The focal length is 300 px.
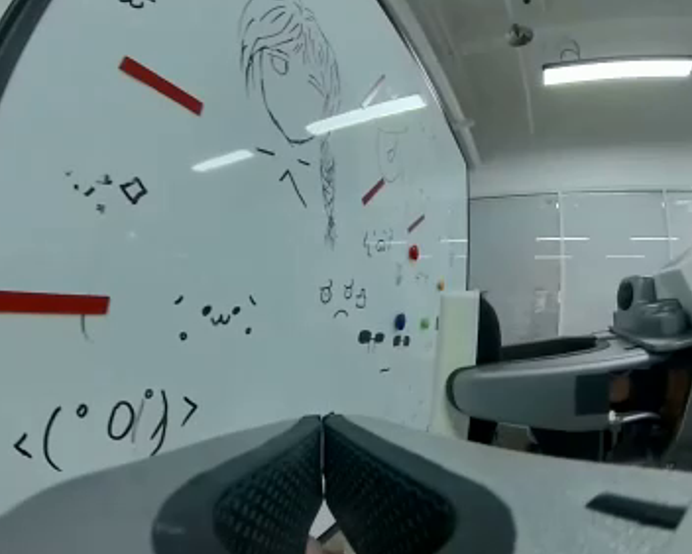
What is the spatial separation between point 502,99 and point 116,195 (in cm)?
345.2

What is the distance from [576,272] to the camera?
8.203 ft

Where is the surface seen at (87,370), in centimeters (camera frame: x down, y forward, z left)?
(5.3, 12.6, 14.2)

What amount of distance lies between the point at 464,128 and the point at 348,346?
2676 mm

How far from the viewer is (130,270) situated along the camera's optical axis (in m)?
0.149

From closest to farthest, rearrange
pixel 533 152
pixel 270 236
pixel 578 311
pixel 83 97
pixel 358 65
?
pixel 83 97 < pixel 270 236 < pixel 358 65 < pixel 578 311 < pixel 533 152

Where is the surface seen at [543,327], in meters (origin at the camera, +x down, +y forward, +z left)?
(0.485, 2.625, -1.920)

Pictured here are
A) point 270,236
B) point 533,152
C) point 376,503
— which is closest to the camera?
point 376,503

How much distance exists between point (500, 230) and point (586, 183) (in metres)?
1.018

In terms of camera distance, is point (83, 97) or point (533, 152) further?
point (533, 152)

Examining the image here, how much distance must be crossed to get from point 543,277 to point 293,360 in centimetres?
311.0

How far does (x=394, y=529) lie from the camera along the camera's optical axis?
0.217ft

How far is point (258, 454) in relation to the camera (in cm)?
7.8

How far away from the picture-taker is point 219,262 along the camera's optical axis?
0.670 ft

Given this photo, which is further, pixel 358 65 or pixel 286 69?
pixel 358 65

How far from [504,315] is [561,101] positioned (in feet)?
7.222

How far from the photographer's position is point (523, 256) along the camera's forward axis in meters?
2.791

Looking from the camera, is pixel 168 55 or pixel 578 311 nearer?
pixel 168 55

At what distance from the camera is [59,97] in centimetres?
10.2

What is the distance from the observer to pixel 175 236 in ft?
0.570

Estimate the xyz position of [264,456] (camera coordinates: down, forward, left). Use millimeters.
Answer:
(53, 76, 23)

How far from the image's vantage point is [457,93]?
101.17 inches

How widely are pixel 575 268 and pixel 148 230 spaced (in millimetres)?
3307
